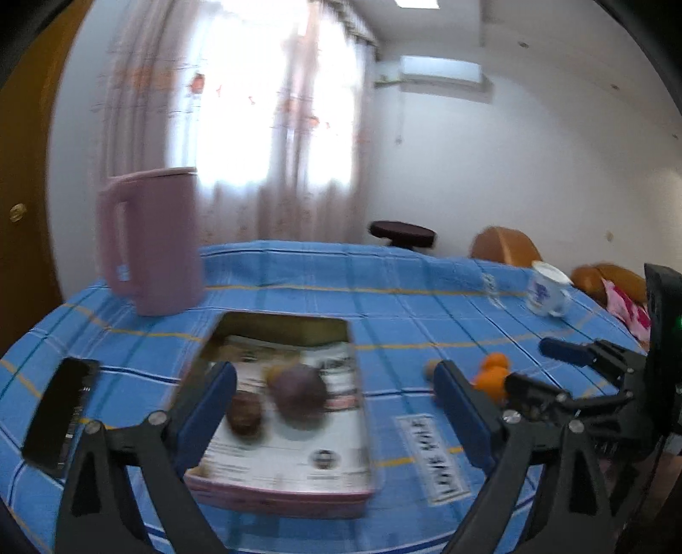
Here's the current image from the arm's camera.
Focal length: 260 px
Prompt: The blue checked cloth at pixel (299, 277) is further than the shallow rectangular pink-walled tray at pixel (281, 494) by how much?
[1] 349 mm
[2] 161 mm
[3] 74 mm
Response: [1] 349 mm

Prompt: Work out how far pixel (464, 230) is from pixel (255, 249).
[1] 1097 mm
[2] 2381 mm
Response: [2] 2381 mm

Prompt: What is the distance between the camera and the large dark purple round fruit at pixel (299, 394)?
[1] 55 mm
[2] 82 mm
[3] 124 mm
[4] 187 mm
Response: [4] 187 mm

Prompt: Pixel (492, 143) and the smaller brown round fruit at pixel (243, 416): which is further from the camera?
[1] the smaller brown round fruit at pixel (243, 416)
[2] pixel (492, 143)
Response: [2] pixel (492, 143)

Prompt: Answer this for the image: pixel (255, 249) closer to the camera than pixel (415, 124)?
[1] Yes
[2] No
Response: [1] Yes

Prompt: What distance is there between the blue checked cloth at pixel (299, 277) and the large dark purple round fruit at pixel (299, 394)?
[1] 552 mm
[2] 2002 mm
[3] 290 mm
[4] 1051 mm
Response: [3] 290 mm

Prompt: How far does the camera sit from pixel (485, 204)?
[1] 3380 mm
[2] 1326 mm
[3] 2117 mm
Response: [3] 2117 mm

